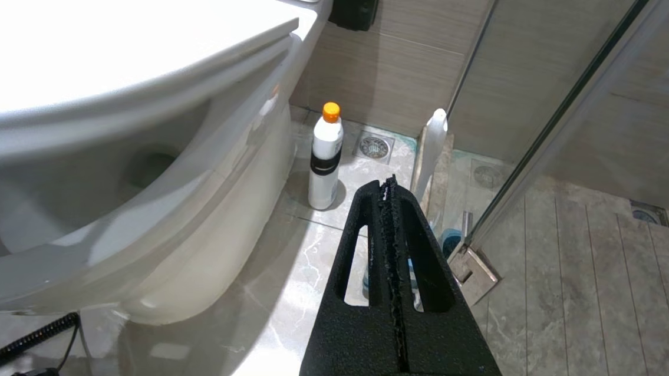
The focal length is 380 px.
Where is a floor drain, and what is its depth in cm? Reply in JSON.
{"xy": [646, 213], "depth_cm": 89.7}
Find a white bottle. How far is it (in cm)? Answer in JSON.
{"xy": [327, 131], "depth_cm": 71.8}
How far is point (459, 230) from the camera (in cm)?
53.8
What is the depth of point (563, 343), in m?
0.757
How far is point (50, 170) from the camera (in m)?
0.552
